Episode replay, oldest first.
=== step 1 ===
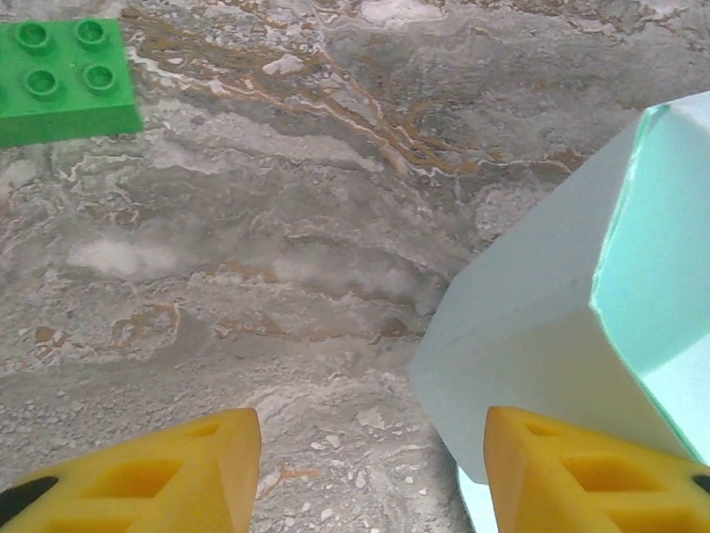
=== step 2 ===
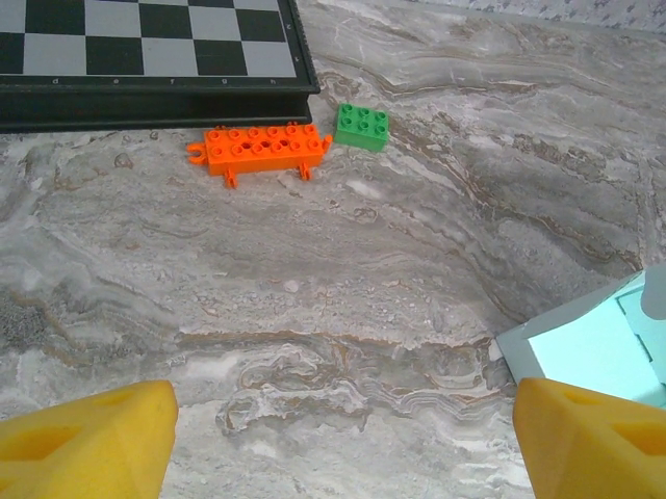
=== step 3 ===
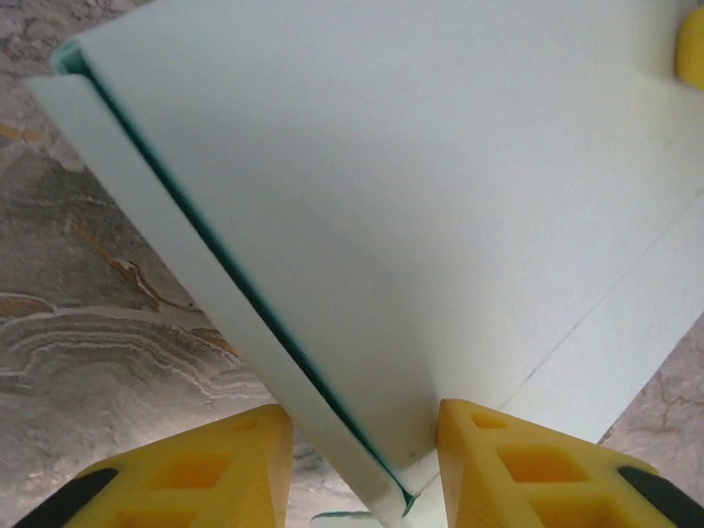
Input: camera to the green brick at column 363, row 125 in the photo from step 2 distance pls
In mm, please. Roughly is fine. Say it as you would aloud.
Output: three hundred seventy-six millimetres
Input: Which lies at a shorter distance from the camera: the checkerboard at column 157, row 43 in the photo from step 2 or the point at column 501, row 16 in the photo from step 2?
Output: the checkerboard at column 157, row 43 in the photo from step 2
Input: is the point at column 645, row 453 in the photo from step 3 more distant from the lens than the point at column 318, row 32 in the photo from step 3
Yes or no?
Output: yes
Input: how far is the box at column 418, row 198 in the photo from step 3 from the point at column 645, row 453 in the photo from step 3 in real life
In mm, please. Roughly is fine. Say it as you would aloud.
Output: two hundred twelve millimetres
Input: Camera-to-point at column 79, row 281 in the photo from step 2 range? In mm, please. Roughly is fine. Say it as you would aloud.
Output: two hundred eighty-two millimetres
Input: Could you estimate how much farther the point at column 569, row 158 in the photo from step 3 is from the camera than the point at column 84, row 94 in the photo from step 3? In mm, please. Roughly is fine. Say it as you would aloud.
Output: thirty-six millimetres
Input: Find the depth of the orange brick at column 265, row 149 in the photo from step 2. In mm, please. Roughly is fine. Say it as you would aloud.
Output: three hundred forty-one millimetres
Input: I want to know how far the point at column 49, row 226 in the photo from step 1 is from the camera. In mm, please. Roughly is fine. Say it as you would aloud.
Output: one hundred fifty-three millimetres
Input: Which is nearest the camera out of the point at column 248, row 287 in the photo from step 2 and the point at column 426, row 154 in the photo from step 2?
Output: the point at column 248, row 287 in the photo from step 2
